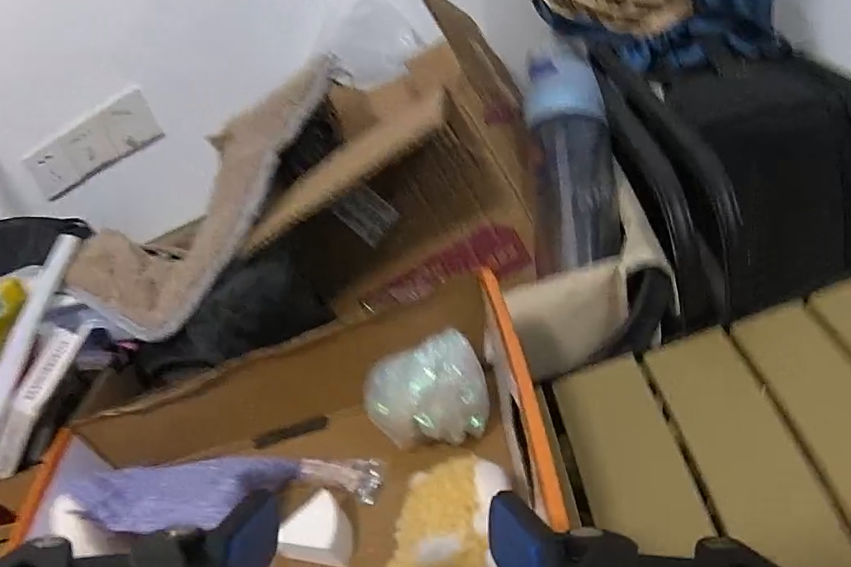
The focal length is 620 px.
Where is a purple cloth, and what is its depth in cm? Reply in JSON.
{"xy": [183, 494], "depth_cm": 33.6}
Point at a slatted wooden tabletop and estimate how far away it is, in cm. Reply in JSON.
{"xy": [835, 465], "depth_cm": 23.2}
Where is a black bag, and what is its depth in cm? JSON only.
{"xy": [786, 177], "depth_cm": 44.5}
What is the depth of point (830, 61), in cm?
70.0
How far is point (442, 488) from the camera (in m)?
0.26
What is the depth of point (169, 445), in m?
0.43
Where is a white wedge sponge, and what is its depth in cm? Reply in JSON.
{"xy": [319, 536], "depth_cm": 31.1}
